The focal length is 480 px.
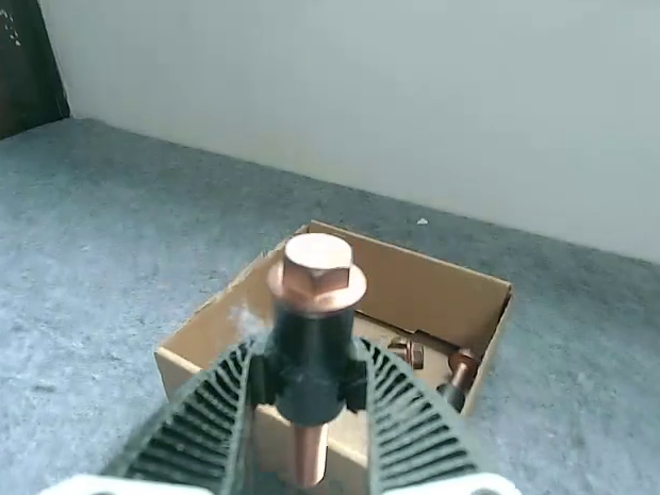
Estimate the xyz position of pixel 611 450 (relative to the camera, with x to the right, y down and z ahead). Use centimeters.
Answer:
(15.5, 11.2, 26.0)

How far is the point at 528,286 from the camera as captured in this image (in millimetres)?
378

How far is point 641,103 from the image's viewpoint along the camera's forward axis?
358 mm

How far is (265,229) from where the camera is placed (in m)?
0.454

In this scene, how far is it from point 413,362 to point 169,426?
0.217 meters

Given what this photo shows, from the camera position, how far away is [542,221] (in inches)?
17.21

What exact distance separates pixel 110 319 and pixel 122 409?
8.6 centimetres

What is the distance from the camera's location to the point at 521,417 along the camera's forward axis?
0.278m

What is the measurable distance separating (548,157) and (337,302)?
370 mm

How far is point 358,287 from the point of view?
103 mm

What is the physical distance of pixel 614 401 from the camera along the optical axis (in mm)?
287

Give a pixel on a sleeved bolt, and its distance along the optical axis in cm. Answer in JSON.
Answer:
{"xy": [315, 274], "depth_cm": 9.7}

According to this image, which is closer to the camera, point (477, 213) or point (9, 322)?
point (9, 322)

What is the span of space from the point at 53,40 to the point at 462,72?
54.5cm

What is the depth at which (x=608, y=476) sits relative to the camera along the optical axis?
0.248 meters

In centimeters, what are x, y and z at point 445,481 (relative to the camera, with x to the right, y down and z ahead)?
(1.8, 3.7, 7.5)

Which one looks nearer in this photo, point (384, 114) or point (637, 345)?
point (637, 345)

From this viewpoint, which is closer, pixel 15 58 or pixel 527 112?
pixel 527 112
